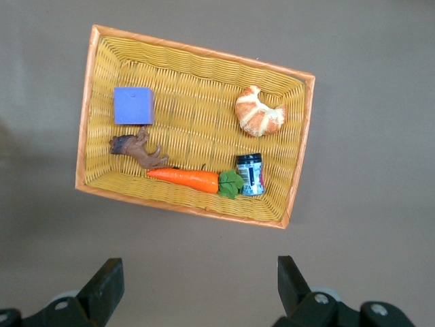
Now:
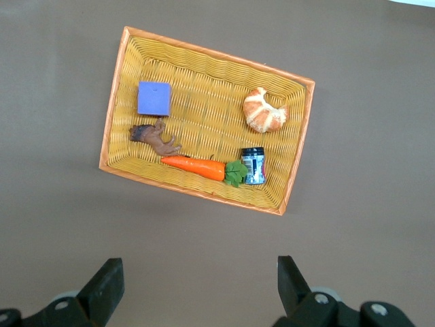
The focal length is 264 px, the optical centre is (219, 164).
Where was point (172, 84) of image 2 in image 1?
[154, 88]
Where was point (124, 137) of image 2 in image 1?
[103, 151]
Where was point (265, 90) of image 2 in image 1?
[259, 89]
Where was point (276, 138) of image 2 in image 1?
[275, 142]
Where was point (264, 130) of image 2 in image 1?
[260, 134]
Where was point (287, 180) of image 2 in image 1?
[288, 189]
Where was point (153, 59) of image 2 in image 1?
[130, 61]
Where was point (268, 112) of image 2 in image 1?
[263, 113]
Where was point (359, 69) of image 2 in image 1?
[364, 58]
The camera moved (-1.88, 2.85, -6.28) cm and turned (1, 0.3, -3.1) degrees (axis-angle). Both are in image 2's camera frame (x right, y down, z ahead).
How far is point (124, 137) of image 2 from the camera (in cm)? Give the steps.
Same point in image 1: (103, 151)
Lens distortion: small
With the camera's turn undone = (103, 151) rotated by (-1, -0.3, 3.1) degrees = (102, 149)
Parallax in x = 102 - 124 = -22 px
Pixels from centre = 102 - 219 = -117 px
Depth = (focal length * move right - pixels from centre * move ahead) / parallax = (264 * (-1.88) - (-117) * (-6.28)) / (-22) = (-496.32 - 734.76) / (-22) = -1231.08 / (-22) = 56.0 cm
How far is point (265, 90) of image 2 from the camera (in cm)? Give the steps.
Same point in image 1: (259, 89)
Lens distortion: small
With the camera's turn undone = (259, 89) rotated by (-1, -0.3, 3.1) degrees = (261, 96)
Parallax in y = 96 - 90 = 6 px, too small to triangulate
Depth by eye: about 56.7 cm
